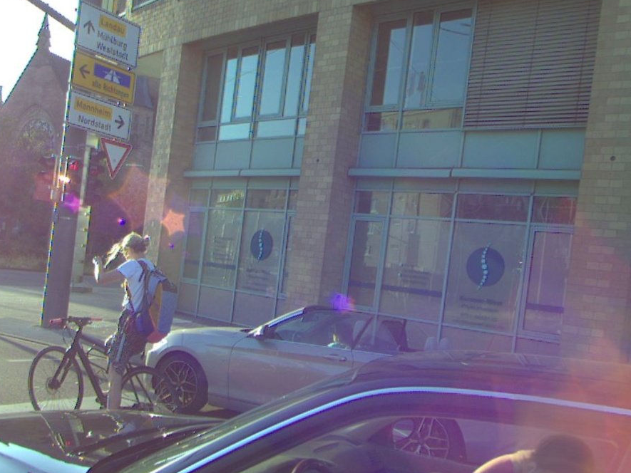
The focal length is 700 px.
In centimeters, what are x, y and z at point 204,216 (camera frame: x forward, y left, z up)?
(1802, 287, 52)

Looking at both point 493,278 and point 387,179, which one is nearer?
point 493,278

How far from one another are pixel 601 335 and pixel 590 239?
146cm

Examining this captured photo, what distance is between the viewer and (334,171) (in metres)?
14.6

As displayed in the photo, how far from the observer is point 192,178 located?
18298 millimetres

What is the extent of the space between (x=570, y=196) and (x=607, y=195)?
3.41ft

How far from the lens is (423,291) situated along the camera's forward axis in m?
14.0

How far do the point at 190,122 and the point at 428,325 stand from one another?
856cm

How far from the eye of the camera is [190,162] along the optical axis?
61.0ft

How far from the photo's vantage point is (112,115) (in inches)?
531

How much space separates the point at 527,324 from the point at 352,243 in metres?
3.87

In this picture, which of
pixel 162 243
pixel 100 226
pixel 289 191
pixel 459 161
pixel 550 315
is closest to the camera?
pixel 550 315

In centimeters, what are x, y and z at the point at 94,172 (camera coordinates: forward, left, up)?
(2268, 731, 206)

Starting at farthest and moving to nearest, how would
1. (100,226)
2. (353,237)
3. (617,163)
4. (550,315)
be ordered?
1. (100,226)
2. (353,237)
3. (550,315)
4. (617,163)

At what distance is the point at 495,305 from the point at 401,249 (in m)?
2.23

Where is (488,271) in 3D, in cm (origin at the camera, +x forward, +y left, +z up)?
(1334, -310, -62)

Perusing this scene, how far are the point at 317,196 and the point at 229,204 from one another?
16.5 feet

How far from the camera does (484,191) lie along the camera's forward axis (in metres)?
13.5

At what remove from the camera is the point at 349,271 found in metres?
15.0

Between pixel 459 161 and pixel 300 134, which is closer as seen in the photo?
pixel 459 161

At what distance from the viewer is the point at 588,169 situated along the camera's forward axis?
11895 mm

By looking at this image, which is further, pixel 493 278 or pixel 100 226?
pixel 100 226

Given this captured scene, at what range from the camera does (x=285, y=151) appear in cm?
1646
